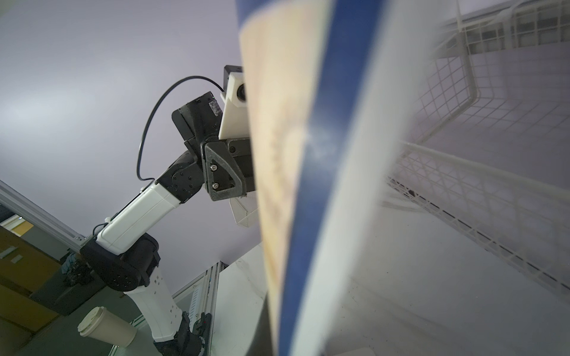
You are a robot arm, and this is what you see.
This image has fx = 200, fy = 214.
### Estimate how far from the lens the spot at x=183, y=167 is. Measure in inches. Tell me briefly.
The spot at x=183, y=167 sits 12.7 in from the camera.

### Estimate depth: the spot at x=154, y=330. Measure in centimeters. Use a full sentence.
In camera coordinates, the spot at x=154, y=330 has a depth of 50.7 cm.

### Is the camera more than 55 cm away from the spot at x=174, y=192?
No

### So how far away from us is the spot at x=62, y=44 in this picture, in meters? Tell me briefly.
The depth of the spot at x=62, y=44 is 0.529 m.

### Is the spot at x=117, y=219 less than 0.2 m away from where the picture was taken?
No

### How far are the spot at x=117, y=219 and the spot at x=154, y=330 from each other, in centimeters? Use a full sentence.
As the crow flies, the spot at x=117, y=219 to the spot at x=154, y=330 is 32.7 cm.

